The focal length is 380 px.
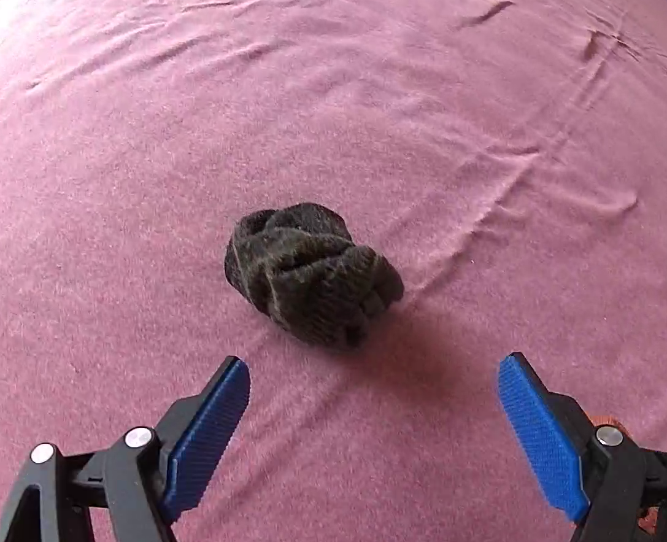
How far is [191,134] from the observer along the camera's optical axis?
201 millimetres

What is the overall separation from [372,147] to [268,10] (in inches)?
6.30

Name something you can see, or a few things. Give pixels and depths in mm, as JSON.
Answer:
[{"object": "pink bedsheet", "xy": [434, 67], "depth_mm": 238}]

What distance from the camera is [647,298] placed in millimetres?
195

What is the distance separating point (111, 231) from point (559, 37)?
0.422 m

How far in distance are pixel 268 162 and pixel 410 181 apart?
79mm

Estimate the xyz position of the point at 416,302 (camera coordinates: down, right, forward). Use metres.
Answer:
(0.016, 0.040, 0.181)

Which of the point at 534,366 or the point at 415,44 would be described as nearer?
the point at 534,366

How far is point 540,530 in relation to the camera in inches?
5.73

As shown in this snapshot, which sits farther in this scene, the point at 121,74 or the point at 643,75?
the point at 643,75

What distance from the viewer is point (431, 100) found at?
0.739 feet

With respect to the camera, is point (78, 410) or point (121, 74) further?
point (121, 74)

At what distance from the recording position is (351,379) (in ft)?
0.549

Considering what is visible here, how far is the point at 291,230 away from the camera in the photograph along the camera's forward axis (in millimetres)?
140

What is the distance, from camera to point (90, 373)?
0.507ft

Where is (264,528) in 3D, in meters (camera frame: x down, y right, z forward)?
(0.117, -0.035, 0.141)

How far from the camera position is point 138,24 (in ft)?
0.769

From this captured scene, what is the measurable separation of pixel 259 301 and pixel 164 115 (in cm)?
14.6
